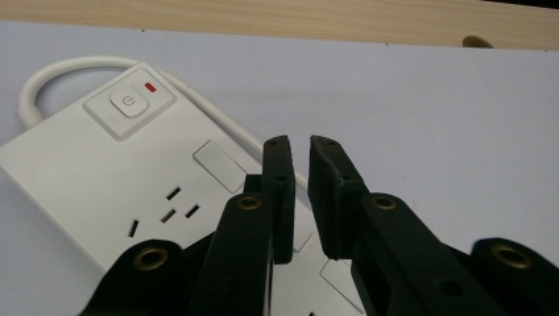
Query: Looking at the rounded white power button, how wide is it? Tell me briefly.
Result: My estimate is 1.7 cm.
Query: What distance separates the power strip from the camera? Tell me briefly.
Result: 13.8 cm, roughly.
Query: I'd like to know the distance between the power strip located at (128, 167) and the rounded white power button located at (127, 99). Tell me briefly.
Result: Straight line: 3.7 cm.
